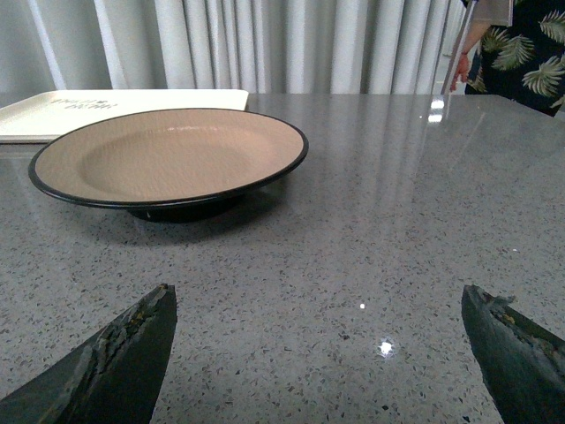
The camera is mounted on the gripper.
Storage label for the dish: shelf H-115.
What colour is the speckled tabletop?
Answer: Speckled grey
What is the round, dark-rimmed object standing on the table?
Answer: It is a wide, shallow plate or dish on a dark base.
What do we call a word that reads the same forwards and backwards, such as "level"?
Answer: A word that reads the same in both directions is called a palindrome.
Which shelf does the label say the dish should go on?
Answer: The label says the dish should go on shelf H-115.
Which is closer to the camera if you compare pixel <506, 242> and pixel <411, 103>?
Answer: Pixel <506, 242>
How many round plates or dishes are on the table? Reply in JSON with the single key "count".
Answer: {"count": 1}
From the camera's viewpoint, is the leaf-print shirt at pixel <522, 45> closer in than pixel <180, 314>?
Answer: No
